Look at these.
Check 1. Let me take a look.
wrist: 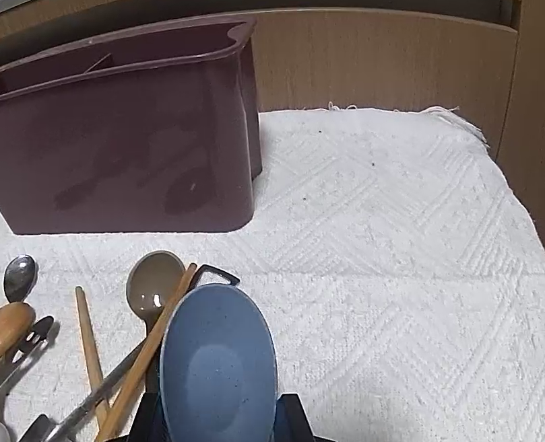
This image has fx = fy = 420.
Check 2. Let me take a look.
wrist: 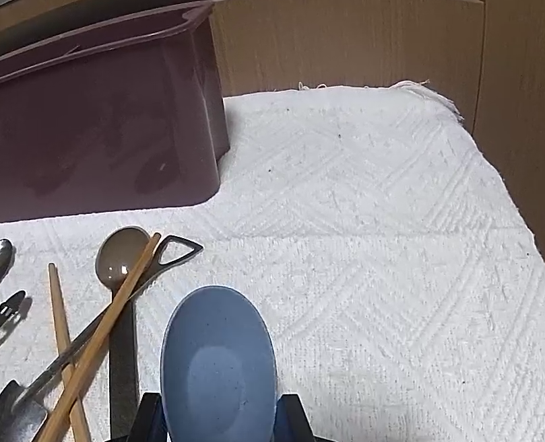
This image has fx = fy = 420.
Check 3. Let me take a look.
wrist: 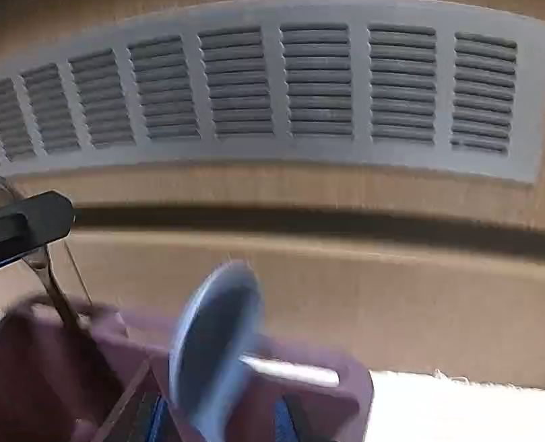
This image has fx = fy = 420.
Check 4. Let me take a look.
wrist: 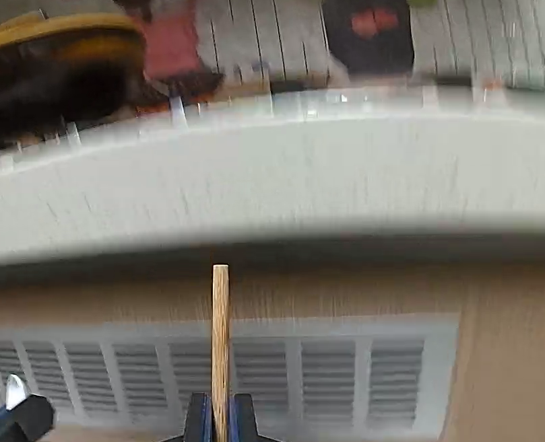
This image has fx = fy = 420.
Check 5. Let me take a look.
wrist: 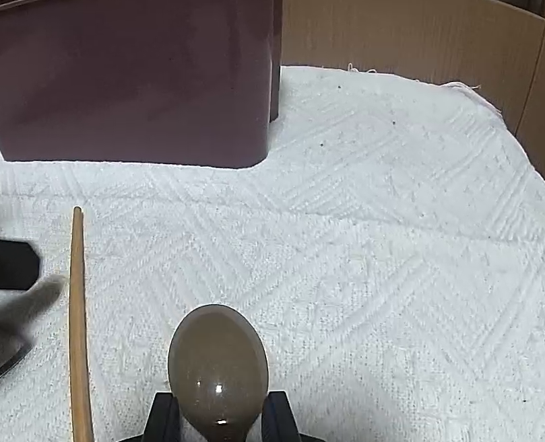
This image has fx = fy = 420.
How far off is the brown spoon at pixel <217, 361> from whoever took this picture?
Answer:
about 4.8 inches
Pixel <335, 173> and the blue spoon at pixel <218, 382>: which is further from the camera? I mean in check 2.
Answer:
pixel <335, 173>
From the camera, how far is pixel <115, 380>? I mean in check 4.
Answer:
about 9.3 inches
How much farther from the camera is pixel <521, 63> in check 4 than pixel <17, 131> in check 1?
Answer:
18.4 inches
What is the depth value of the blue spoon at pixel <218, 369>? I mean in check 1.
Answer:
about 4.5 inches
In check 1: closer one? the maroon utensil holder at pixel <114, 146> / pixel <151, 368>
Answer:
pixel <151, 368>
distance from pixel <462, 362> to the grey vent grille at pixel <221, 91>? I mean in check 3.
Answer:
about 8.7 inches
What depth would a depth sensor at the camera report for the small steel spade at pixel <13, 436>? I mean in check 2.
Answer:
about 5.1 inches
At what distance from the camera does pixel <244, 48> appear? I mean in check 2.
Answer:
about 13.7 inches
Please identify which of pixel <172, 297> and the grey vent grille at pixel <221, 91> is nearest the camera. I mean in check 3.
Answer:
the grey vent grille at pixel <221, 91>
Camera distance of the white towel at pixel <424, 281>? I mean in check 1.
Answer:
about 7.9 inches
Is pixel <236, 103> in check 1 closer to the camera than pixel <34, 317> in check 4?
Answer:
yes
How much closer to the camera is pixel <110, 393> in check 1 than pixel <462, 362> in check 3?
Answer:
3.4 inches
